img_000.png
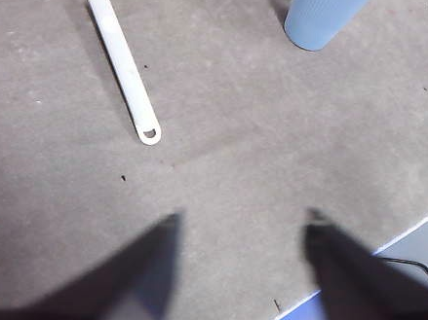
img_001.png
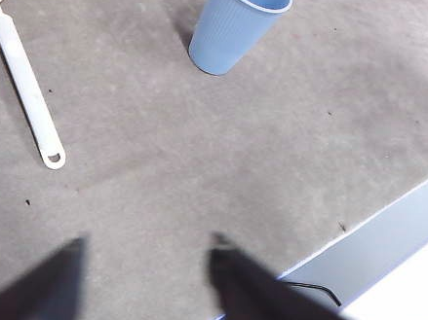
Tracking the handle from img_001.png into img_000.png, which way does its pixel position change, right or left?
right
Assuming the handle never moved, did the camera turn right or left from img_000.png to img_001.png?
right
